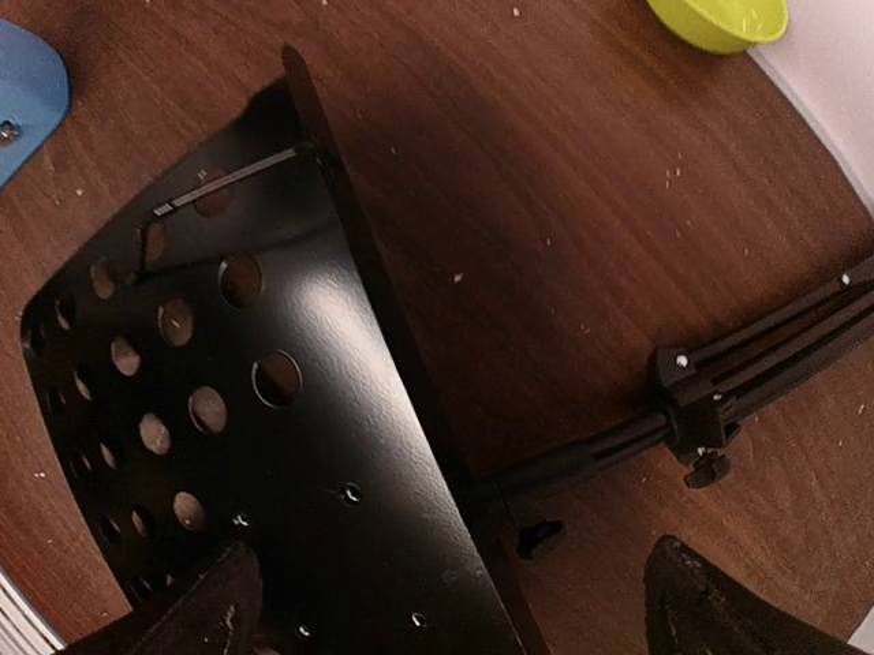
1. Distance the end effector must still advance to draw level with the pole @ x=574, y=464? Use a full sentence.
To be level with the pole @ x=574, y=464, the gripper must still advance 0.105 m.
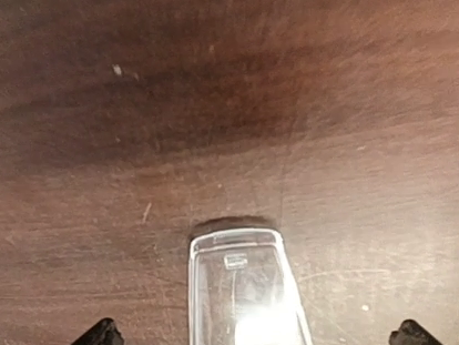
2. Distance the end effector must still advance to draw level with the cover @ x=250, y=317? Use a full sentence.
To be level with the cover @ x=250, y=317, the gripper must still advance 0.052 m.
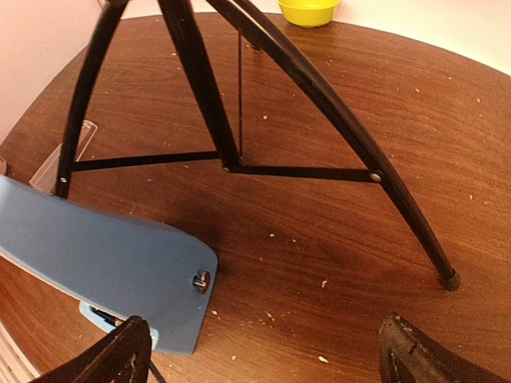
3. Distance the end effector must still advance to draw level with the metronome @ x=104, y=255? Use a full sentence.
To be level with the metronome @ x=104, y=255, the gripper must still advance 0.034 m.
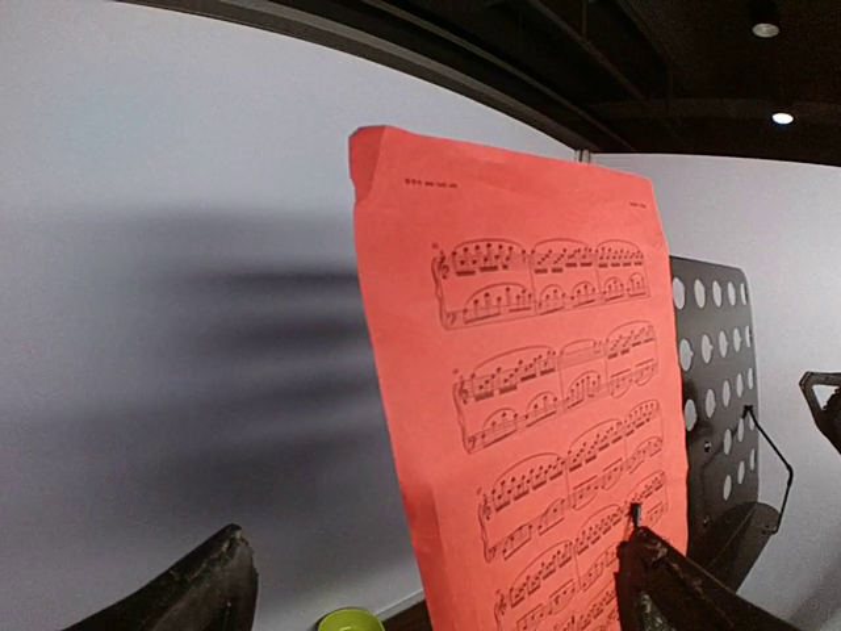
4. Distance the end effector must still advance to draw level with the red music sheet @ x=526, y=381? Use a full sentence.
To be level with the red music sheet @ x=526, y=381, the gripper must still advance 0.091 m.
